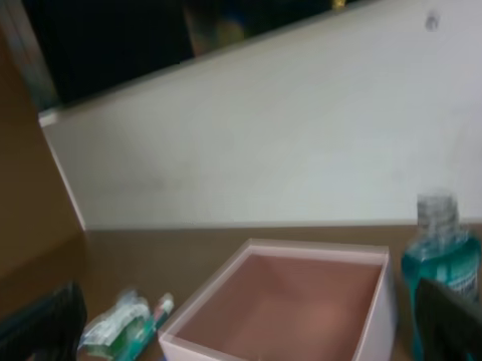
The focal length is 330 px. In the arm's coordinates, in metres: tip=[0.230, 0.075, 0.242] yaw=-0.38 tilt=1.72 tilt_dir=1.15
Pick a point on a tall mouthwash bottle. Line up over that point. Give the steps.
Tall mouthwash bottle: at (441, 257)
Where the gripper would land: below the image
Gap right in the image ≈ 0.149 m
Gap up in the image ≈ 0.175 m
Image right, in the arm's axes = (cos(yaw), sin(yaw)) = (cos(-0.38), sin(-0.38)) = (0.929, -0.371)
Image up, in the arm's axes = (-sin(yaw), cos(yaw)) = (0.371, 0.929)
Move = gap right · image right + gap up · image up = 0.149 · (0.929, -0.371) + 0.175 · (0.371, 0.929) = (0.203, 0.107) m
Target = tip + move = (0.230, 0.075) + (0.203, 0.107) = (0.433, 0.182) m
Distance to move = √(0.203² + 0.107²) = 0.229 m
Lined up before the move (within 0.02 m)? 0.229 ≥ 0.02, so no
